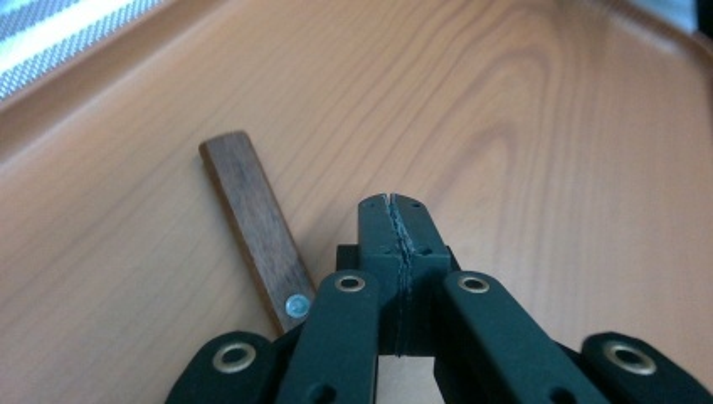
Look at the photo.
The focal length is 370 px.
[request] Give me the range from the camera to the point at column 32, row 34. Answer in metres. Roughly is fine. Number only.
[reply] 0.13
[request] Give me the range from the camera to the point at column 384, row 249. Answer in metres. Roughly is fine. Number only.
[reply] 0.08
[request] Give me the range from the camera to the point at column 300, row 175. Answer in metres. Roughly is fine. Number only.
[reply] 0.13
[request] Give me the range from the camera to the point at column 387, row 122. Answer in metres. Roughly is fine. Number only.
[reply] 0.15
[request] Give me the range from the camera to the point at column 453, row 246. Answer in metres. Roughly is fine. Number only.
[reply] 0.13
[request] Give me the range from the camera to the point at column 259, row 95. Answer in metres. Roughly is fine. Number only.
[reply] 0.14
